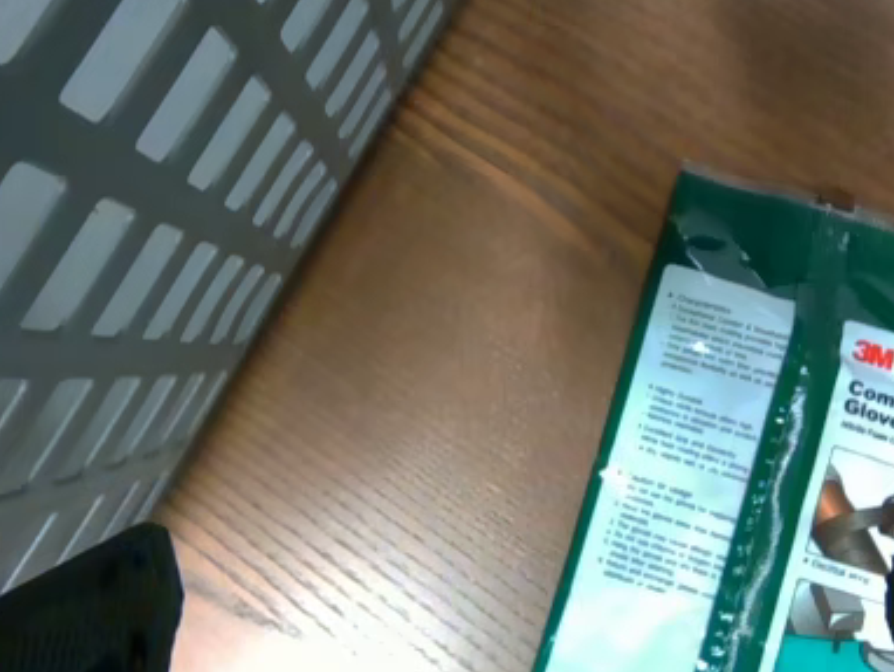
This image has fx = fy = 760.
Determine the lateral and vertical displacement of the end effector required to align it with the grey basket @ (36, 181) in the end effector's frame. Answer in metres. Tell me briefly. The move is 0.074 m left and 0.038 m up.
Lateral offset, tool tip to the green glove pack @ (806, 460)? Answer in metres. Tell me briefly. Probably 0.099 m right.
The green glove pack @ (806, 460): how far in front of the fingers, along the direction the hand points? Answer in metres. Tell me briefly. 0.149 m along the approach axis.
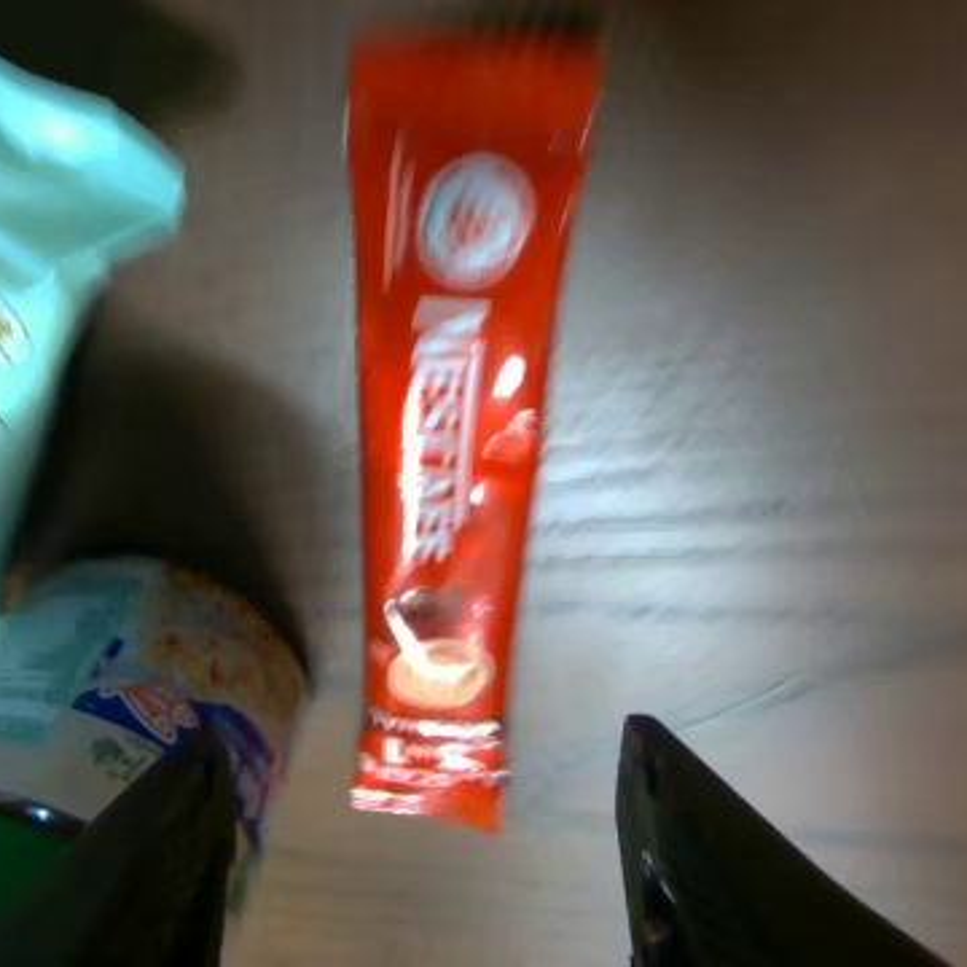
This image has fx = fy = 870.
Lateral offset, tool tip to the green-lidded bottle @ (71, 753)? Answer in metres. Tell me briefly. Probably 0.051 m left.
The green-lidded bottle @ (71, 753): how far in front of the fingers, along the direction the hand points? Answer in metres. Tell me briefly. 0.030 m along the approach axis.
